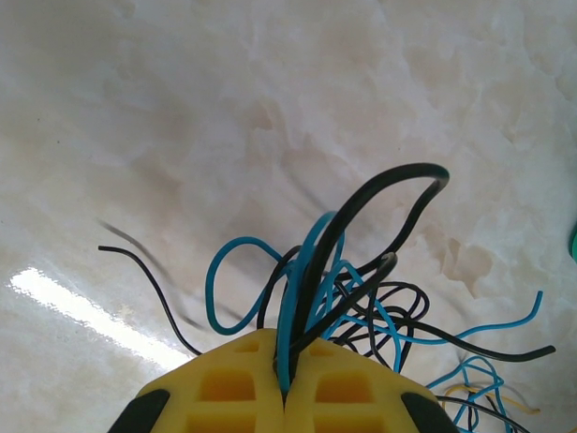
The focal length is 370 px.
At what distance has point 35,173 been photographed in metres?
0.138

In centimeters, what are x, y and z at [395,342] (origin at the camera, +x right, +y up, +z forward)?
(5.9, -6.9, 20.2)

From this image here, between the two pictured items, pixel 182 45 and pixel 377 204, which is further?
pixel 377 204

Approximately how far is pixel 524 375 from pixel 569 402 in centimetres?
6.2

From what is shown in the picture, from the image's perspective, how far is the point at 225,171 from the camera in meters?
0.161

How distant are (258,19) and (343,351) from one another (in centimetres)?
13.6

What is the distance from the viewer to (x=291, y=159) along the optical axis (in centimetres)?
17.0

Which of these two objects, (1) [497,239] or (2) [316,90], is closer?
(2) [316,90]

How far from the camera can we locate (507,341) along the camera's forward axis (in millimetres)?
243

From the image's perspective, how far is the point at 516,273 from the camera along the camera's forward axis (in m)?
0.233

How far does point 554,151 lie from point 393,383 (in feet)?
0.730

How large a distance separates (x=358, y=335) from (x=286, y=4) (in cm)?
16.5

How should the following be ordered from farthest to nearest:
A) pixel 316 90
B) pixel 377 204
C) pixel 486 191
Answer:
pixel 486 191, pixel 377 204, pixel 316 90

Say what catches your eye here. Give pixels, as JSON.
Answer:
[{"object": "blue cable", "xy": [242, 243]}, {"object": "black cable", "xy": [382, 182]}]

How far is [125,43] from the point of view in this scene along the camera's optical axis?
140mm

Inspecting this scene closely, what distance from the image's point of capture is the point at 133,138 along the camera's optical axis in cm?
14.7

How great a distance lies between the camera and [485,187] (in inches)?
8.33

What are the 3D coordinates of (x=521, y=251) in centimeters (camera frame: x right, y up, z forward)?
(14.6, -2.2, 23.1)
